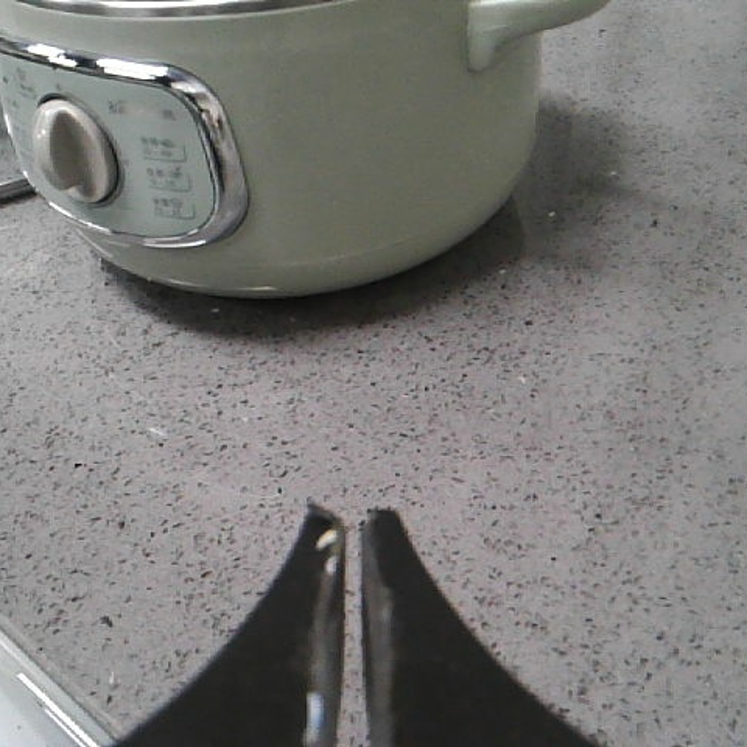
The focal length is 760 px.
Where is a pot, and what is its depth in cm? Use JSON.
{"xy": [232, 147], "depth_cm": 26.3}
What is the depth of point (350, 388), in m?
0.30
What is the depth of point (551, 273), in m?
0.34
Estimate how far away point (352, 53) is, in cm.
25.3
